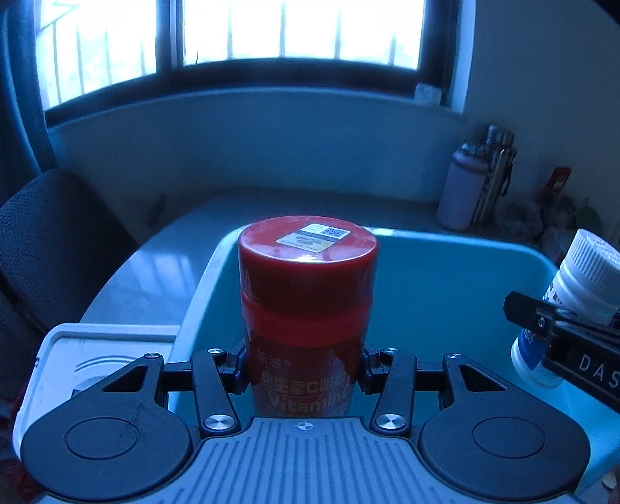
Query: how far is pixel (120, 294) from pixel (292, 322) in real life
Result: About 44.0 centimetres
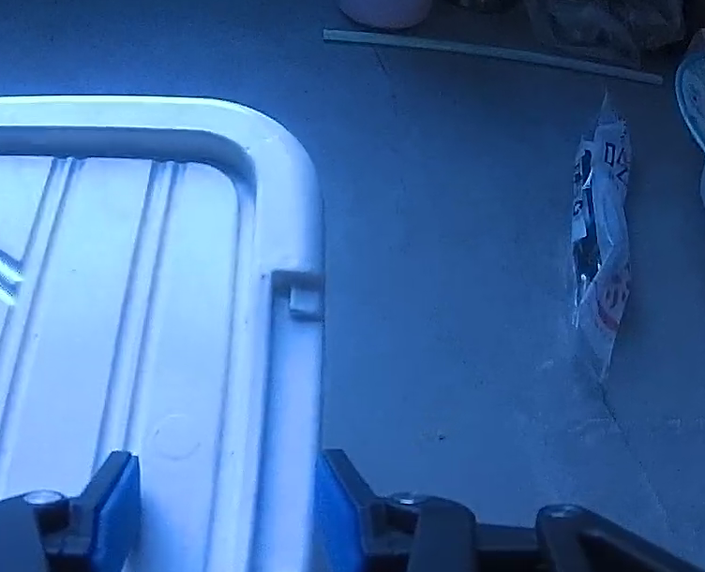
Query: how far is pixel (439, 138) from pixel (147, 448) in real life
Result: About 36.9 centimetres
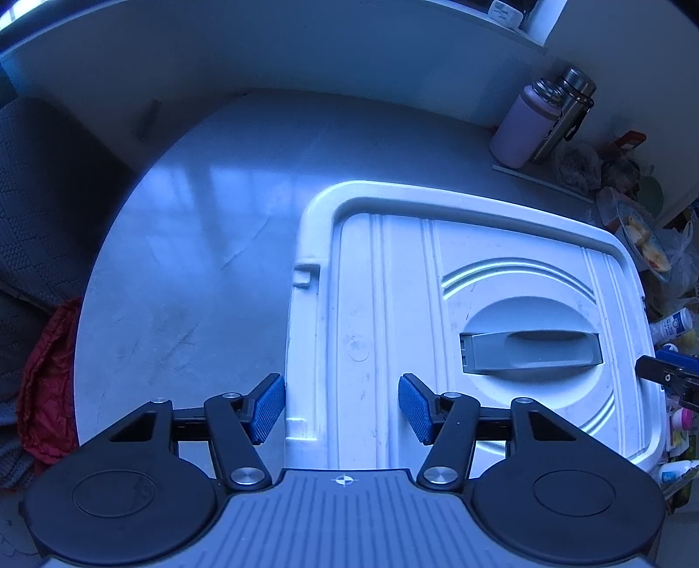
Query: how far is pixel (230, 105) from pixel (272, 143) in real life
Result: About 14.5 centimetres
